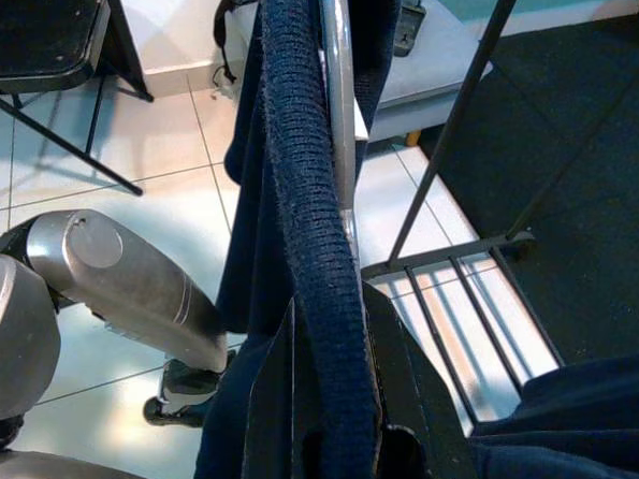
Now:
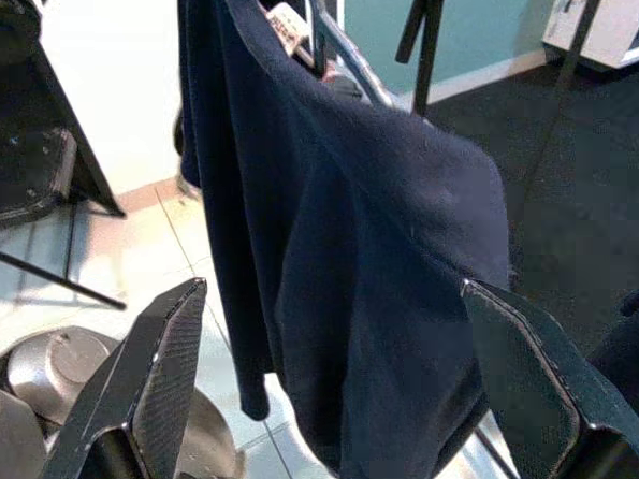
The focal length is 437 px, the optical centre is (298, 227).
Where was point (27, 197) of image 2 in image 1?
[56, 62]
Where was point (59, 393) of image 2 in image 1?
[72, 272]
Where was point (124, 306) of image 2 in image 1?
[140, 192]
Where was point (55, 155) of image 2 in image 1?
[88, 20]
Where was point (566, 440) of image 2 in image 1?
on the gripper
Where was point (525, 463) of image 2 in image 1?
on the gripper
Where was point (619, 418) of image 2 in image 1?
on the gripper
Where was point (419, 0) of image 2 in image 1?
out of view
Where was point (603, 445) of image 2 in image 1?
on the gripper
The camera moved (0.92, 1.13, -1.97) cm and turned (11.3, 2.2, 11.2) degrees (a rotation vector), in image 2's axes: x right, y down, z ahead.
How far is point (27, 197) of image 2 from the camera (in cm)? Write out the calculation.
Match in image 1: (56, 62)
Lens distortion: small
With the camera's turn undone = (56, 62) rotated by (-11.3, -2.2, -11.2) degrees = (26, 201)
Disparity in y = 201 - 197 = 4 px, too small to triangulate
Depth by eye ≈ 94.3 cm
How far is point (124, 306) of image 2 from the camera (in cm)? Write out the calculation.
Match in image 1: (140, 192)
Lens distortion: small
With the camera's turn undone = (140, 192) rotated by (-11.3, -2.2, -11.2) degrees = (124, 312)
Disparity in y = 312 - 306 = 6 px, too small to triangulate
Depth by eye ≈ 114.5 cm
